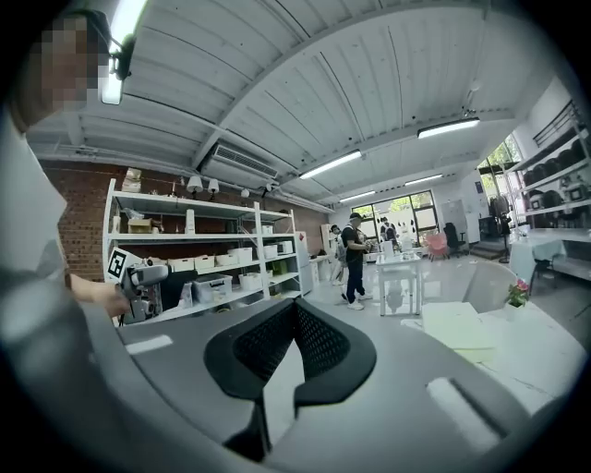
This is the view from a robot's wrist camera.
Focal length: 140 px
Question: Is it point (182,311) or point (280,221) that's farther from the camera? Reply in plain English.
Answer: That would be point (280,221).

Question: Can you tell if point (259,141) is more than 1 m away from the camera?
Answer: yes

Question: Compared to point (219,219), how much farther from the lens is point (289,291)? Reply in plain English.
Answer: By about 0.66 m.

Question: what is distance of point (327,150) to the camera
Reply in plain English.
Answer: About 2.45 m.

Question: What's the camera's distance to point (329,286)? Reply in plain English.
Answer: Looks like 3.41 m.

